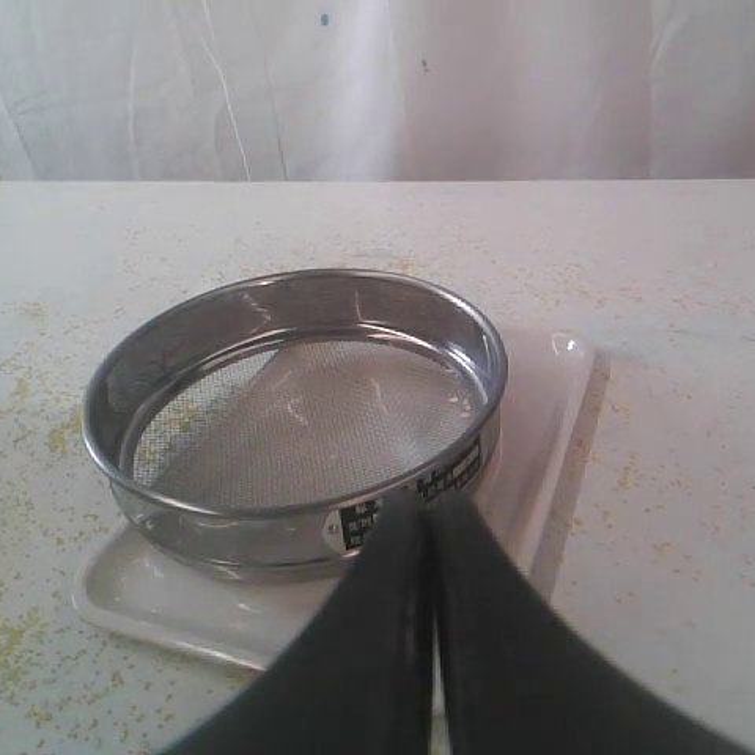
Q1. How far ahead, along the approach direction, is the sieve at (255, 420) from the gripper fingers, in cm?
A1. 30.1 cm

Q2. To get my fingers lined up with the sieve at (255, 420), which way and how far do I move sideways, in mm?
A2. 88 mm left

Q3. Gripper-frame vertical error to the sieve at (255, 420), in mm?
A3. 121 mm down

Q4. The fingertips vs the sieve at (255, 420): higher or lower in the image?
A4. lower

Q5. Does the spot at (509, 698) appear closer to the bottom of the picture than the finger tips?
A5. yes

